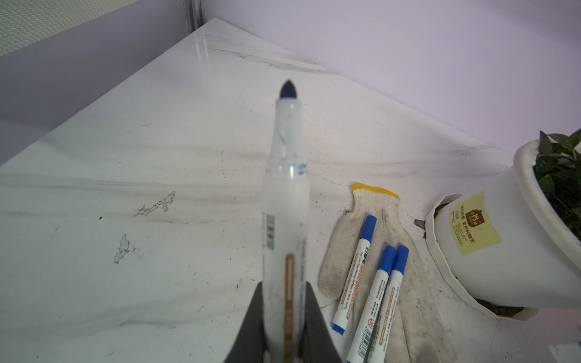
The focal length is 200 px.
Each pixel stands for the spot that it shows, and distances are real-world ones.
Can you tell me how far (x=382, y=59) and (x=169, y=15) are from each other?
0.44m

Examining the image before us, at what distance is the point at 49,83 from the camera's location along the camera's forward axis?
275mm

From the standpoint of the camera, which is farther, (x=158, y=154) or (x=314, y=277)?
(x=158, y=154)

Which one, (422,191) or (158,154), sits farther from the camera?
(422,191)

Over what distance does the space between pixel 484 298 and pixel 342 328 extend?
191 millimetres

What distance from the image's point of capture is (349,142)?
36.5cm

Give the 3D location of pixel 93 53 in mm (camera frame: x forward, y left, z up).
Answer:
(311, 292, 178)

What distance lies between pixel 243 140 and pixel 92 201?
7.73 inches

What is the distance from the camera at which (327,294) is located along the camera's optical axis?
0.24 m

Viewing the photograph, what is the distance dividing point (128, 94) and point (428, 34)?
512 mm

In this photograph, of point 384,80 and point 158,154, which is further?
point 384,80

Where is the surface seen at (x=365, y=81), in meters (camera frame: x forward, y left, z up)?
(0.453, -0.177, 0.202)

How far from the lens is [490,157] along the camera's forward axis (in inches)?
16.92

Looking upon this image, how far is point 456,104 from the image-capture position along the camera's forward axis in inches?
16.47

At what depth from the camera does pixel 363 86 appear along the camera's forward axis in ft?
1.50

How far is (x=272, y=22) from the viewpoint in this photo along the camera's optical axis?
1.442 ft

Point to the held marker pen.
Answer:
(284, 204)

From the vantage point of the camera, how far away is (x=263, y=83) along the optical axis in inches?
15.61
